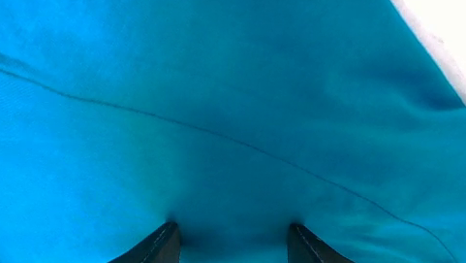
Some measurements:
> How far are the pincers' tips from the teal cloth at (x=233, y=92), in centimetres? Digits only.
6.0
